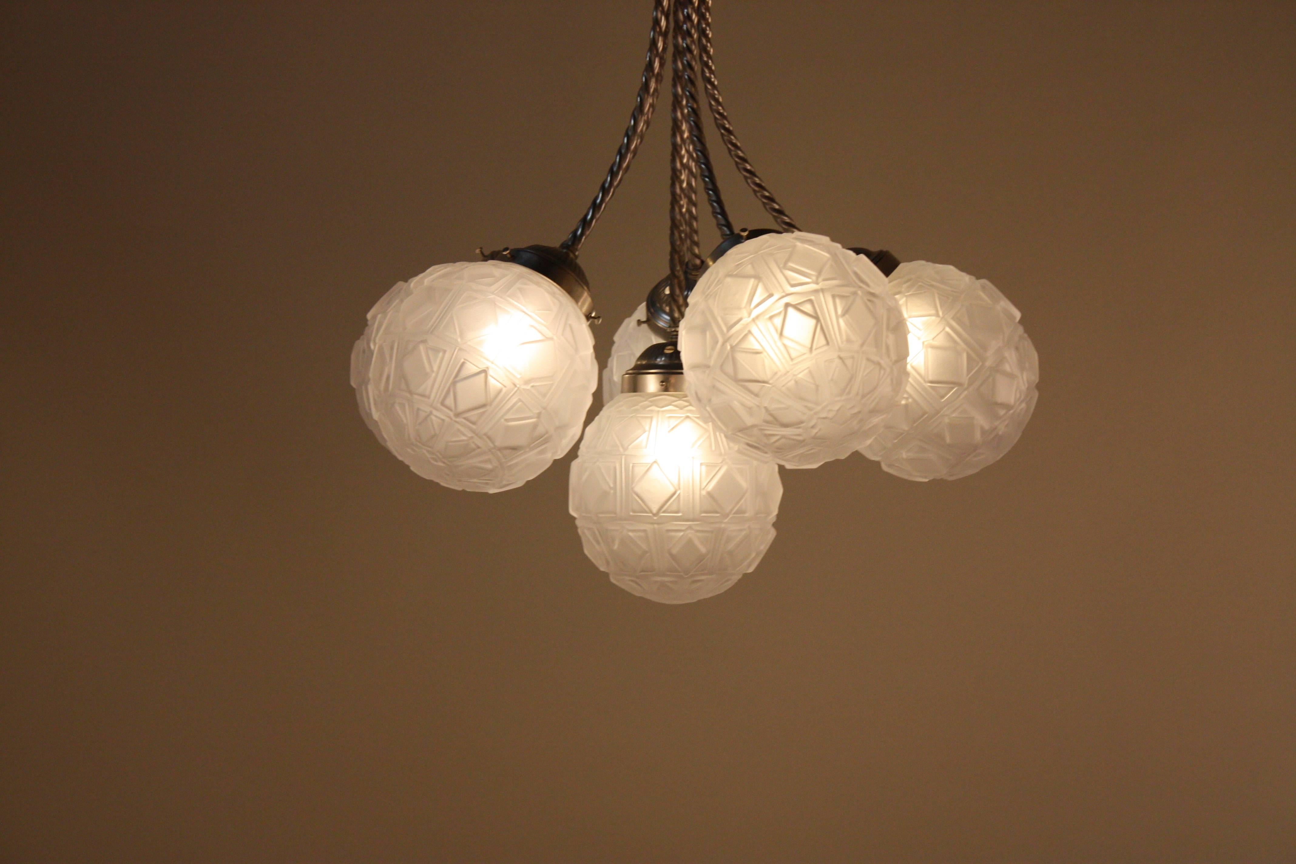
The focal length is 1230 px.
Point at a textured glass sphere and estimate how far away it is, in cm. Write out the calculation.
Position in the image: (476, 375)
Edge pixels: (351, 369), (598, 377)
Size in the image = sqrt((598 - 351)^2 + (377 - 369)^2) = 247 px
True size ≈ 14.5 cm
Depth = focal length * true size / size in the image = 1230 * 14.5 / 247 = 72.2 cm
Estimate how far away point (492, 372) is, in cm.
70.9
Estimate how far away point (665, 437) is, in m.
0.778
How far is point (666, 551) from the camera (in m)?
0.775
